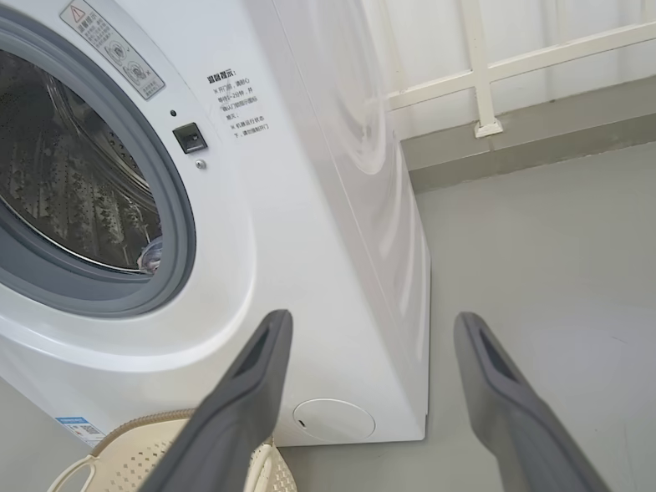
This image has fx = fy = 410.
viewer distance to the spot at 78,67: 0.330 m.
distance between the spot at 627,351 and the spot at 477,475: 0.269 m.
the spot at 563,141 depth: 0.958 m.
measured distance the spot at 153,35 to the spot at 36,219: 0.398 m.
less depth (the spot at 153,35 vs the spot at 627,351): The spot at 153,35.
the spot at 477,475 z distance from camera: 0.456 m.
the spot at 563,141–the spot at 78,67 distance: 1.005 m.
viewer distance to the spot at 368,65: 0.539 m.
